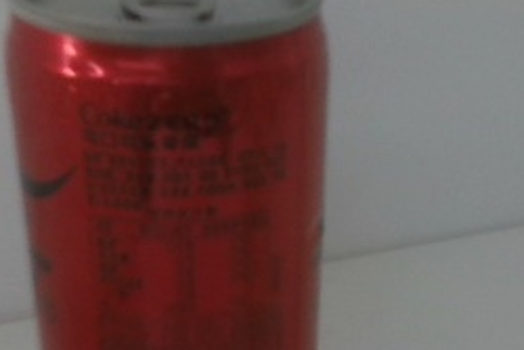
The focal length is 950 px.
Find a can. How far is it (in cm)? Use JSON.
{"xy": [170, 288], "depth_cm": 16.3}
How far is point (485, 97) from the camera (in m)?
0.370
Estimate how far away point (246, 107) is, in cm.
15.4
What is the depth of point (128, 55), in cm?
14.6
